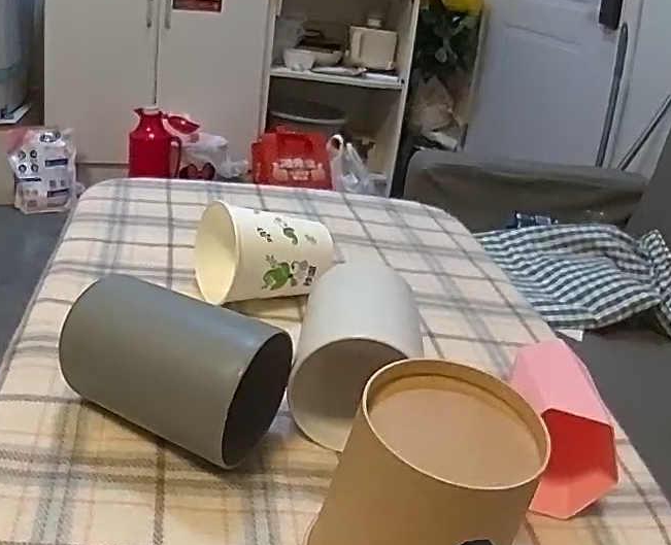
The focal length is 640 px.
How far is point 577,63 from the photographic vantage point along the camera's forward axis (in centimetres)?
167.9

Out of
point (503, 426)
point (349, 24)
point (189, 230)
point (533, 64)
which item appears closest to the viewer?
point (503, 426)

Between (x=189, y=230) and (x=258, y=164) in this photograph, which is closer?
(x=189, y=230)

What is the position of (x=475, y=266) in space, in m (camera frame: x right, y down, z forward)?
(0.132, -0.008, 0.586)

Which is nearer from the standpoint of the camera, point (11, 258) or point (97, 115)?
point (11, 258)

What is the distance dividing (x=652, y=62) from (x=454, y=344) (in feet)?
4.27

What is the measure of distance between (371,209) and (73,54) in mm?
1506

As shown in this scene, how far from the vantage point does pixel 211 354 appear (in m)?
0.27

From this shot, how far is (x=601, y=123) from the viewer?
1583 mm

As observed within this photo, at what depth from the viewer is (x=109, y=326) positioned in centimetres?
28.4

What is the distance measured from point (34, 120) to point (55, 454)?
1863mm

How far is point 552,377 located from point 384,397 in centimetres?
13.4

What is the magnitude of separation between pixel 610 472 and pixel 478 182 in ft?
3.23

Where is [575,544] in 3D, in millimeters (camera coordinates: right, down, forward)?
(131, 132, 291)

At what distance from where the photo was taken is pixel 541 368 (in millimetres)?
339

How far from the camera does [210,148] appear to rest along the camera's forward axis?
179.9cm

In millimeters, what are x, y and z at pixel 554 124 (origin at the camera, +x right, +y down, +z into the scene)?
(672, -453, 1808)

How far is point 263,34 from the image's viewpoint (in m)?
1.89

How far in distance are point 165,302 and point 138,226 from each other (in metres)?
0.26

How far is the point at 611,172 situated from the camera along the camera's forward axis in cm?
132.9

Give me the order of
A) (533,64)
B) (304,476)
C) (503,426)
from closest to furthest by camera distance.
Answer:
(503,426) < (304,476) < (533,64)

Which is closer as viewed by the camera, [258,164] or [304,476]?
[304,476]

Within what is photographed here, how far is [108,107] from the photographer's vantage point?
1869 mm
